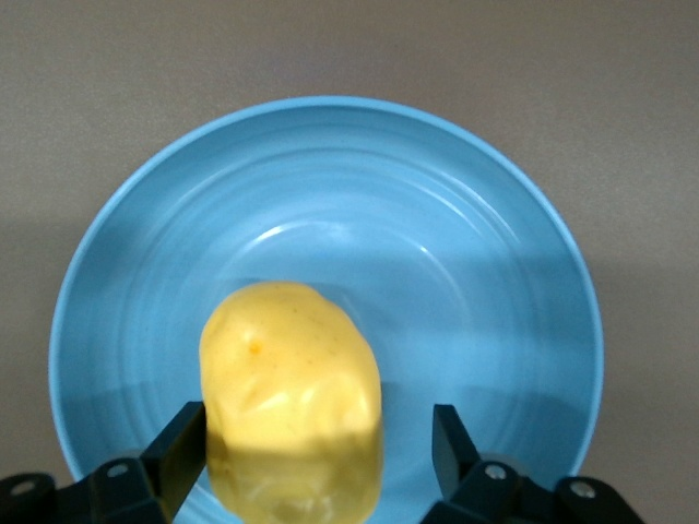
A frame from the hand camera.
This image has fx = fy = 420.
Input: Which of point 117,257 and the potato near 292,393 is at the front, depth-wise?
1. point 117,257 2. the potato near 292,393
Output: 2
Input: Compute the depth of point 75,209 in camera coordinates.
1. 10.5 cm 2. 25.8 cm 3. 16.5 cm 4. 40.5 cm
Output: 3
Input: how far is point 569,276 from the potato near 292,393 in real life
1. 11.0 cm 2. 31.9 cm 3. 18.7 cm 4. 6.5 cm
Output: 1
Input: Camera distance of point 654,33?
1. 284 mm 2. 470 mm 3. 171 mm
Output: 3
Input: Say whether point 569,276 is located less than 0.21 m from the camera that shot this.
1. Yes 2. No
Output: 1
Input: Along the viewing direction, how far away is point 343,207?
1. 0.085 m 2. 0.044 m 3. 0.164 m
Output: 3
